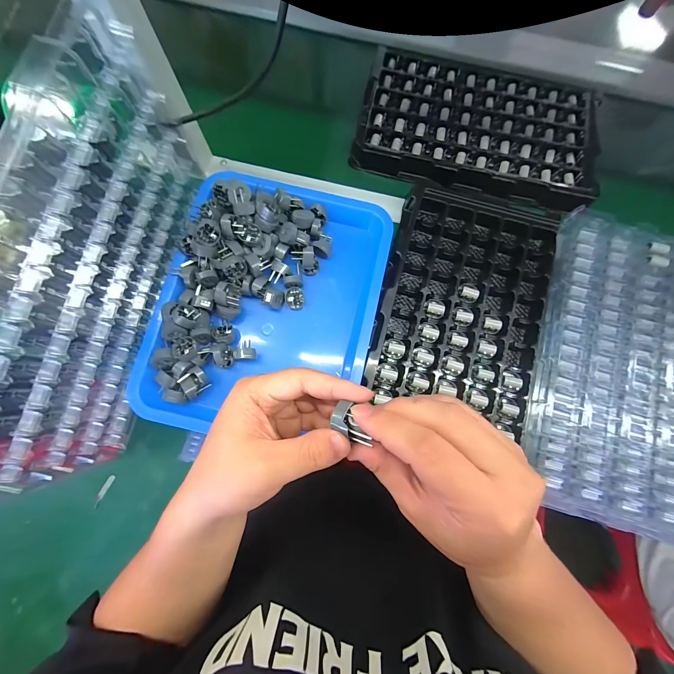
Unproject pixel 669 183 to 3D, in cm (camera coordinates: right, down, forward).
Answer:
(122.3, -56.6, 108.9)

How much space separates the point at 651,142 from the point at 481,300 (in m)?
1.411

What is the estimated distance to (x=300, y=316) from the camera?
0.398 meters

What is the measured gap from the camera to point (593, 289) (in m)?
0.370

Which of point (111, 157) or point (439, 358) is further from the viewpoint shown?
point (439, 358)

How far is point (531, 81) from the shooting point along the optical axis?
0.467m

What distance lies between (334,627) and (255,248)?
0.387m

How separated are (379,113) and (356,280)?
273 mm

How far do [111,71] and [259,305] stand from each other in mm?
242

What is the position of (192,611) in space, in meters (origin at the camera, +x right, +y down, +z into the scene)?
(-0.121, 0.229, 0.247)

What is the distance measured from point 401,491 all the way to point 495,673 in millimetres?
180

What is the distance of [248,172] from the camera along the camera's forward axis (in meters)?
0.441

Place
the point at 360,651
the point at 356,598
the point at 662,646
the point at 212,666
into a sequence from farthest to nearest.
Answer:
the point at 662,646
the point at 356,598
the point at 360,651
the point at 212,666

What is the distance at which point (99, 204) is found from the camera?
25.1 centimetres

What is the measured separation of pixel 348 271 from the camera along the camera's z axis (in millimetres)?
399

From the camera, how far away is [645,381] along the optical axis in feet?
1.173

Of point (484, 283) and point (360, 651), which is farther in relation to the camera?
point (484, 283)

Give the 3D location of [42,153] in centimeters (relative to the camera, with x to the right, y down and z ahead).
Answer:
(-19.5, -12.1, 19.6)

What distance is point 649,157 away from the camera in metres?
1.125

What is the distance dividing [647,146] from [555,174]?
3.942 ft

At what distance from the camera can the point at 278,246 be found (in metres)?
0.383

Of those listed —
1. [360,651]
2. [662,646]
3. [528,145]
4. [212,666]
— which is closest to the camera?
[212,666]

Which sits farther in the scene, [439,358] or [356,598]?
[439,358]
